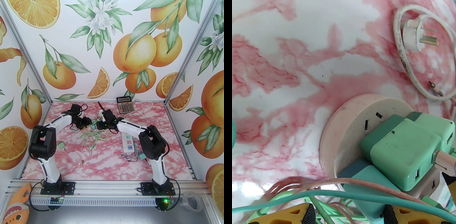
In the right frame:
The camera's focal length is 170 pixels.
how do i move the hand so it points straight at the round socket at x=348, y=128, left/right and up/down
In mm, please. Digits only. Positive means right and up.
(7, 28)
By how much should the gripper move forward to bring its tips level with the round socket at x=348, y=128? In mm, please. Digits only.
44
